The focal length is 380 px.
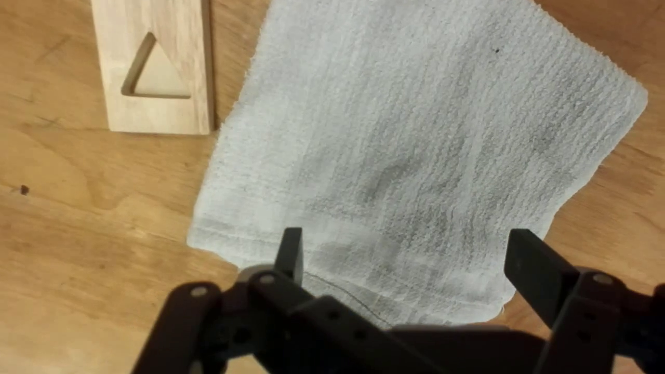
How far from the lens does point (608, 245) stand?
249 mm

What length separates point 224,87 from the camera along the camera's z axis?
0.215 meters

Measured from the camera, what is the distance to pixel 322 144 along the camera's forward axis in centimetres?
21.7

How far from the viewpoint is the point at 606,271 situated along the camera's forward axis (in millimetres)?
256

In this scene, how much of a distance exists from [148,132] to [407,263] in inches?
6.76

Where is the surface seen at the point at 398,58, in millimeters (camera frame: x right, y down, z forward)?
(33, -68, 199)

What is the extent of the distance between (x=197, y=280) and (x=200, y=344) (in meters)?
0.185

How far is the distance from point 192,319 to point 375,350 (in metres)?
0.047

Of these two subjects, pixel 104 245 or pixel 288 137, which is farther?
pixel 104 245

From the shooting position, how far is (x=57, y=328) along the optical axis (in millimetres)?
267

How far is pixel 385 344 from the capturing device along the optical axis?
8.0cm

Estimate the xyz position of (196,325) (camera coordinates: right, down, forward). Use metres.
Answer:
(-0.034, 0.033, 0.093)

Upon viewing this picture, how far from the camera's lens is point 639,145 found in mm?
225

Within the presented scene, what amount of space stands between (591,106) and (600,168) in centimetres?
4.6

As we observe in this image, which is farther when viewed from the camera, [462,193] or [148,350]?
[462,193]

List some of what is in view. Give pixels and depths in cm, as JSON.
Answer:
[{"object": "cloth", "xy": [395, 135], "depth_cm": 21.2}]

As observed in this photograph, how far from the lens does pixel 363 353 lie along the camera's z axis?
0.079 m

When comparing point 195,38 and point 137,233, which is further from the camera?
point 137,233
